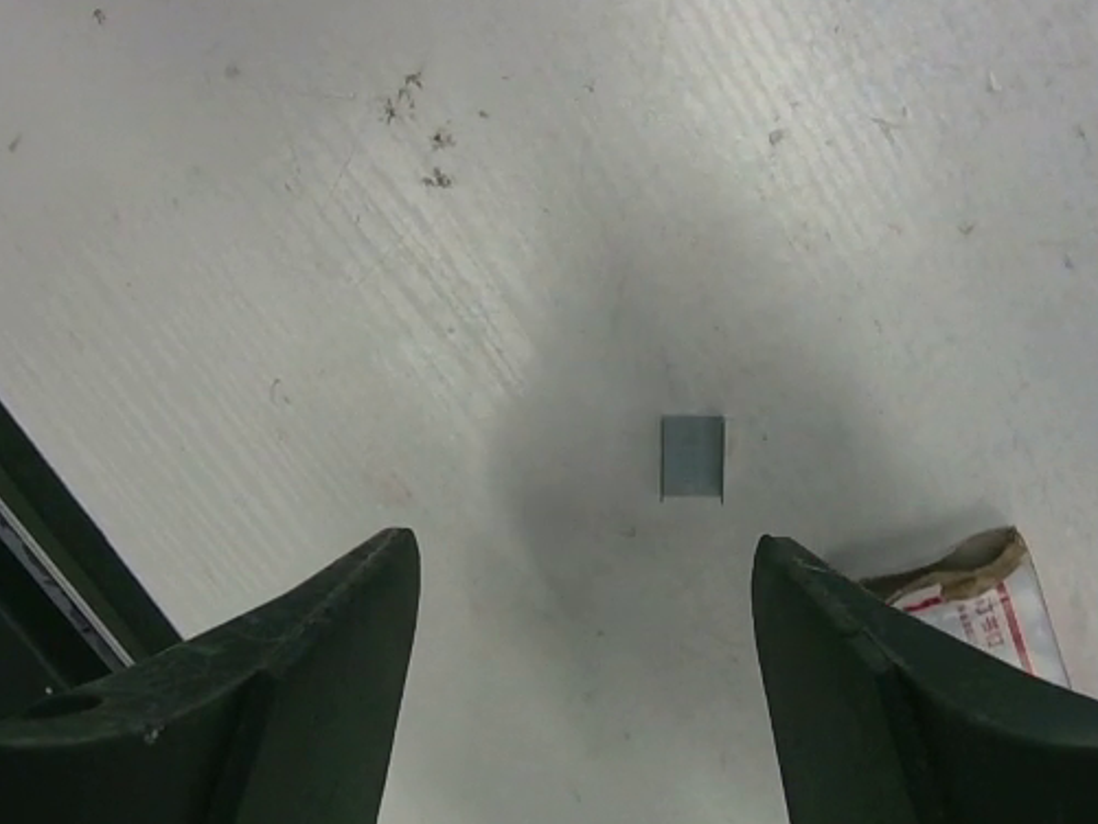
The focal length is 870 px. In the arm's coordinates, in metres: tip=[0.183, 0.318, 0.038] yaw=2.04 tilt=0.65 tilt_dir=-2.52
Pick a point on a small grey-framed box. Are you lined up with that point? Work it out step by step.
Small grey-framed box: at (695, 439)
Where the gripper would land, going straight down: (603, 502)
Offset right in the image ~ 0.018 m
Offset up in the image ~ 0.014 m
Image right, in the arm's axes = (cos(yaw), sin(yaw)) = (cos(2.04), sin(2.04)) = (-0.452, 0.892)
Image up, in the arm's axes = (-sin(yaw), cos(yaw)) = (-0.892, -0.452)
Move = offset right * image right + offset up * image up = 0.018 * (-0.452, 0.892) + 0.014 * (-0.892, -0.452) = (-0.021, 0.010) m
Target = tip + move = (0.183, 0.318) + (-0.021, 0.010) = (0.162, 0.328) m
Distance to move = sqrt((-0.021)**2 + 0.010**2) = 0.023 m
Lined up (within 0.02 m)? 0.023 >= 0.02, so no
